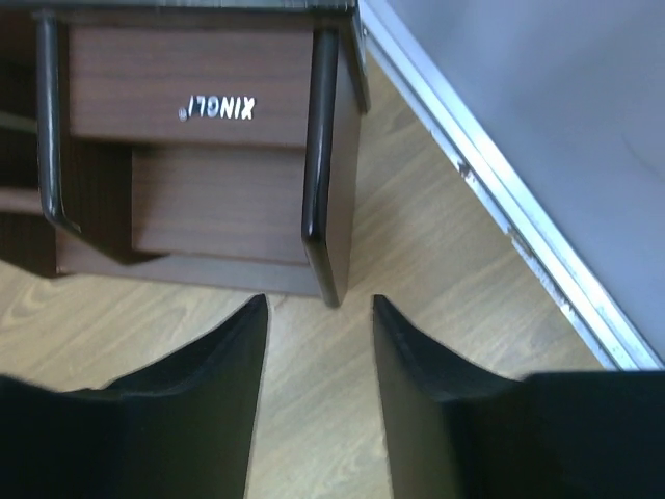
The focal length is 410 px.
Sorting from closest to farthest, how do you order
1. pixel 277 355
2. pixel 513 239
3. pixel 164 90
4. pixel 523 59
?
pixel 164 90 → pixel 523 59 → pixel 513 239 → pixel 277 355

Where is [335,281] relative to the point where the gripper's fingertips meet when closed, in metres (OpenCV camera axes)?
(0.006, -0.006, 0.040)

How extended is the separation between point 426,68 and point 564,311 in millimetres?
186

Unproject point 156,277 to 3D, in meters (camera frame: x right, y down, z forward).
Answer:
(-0.109, 0.015, 0.247)

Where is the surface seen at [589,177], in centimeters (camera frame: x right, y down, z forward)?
(14.1, -4.1, 22.4)

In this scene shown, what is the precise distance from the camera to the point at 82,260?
24.9cm

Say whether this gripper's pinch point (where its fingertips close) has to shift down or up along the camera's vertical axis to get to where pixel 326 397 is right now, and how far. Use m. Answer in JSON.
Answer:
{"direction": "down", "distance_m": 0.082}

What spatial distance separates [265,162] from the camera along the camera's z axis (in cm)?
19.0

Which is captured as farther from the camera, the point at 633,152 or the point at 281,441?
the point at 281,441

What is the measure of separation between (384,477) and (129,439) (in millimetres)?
276

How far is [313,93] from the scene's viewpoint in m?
0.14

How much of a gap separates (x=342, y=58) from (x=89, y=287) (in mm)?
257

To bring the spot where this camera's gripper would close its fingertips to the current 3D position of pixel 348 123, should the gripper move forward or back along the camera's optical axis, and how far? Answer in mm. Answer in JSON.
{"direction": "forward", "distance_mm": 37}

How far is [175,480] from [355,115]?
19.3 centimetres

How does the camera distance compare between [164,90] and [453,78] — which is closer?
[164,90]

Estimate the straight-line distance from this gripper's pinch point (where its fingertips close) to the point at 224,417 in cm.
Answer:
6.5

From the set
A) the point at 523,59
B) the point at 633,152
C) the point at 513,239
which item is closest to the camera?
the point at 633,152

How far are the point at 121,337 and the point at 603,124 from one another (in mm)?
327

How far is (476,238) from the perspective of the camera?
0.27m

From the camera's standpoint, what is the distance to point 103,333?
0.30 metres

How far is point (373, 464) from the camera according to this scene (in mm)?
284

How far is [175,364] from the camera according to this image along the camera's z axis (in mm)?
87

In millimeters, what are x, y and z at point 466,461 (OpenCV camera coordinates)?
(16, 26, 51)

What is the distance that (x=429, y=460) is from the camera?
0.06 meters

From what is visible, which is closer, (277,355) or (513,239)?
(513,239)

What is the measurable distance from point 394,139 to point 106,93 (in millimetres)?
171

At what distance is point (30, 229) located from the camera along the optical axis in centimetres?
22.8
